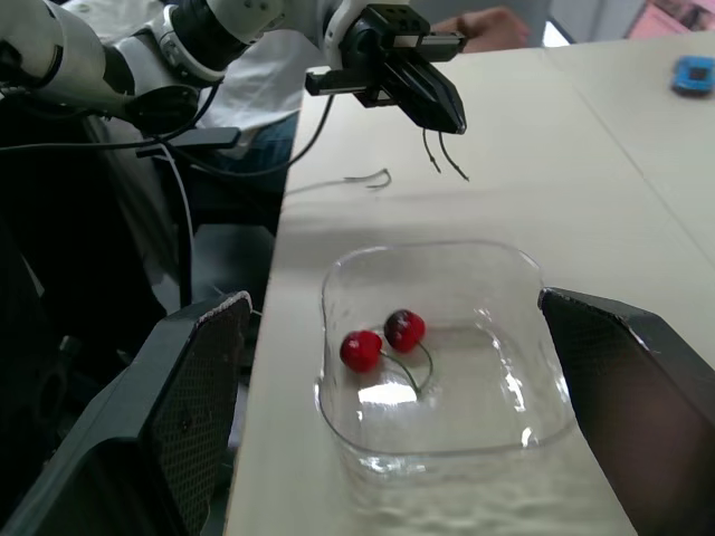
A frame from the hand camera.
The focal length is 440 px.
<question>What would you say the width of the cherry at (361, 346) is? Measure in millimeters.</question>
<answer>30mm.</answer>
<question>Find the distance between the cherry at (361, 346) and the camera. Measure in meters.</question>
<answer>0.322m.</answer>
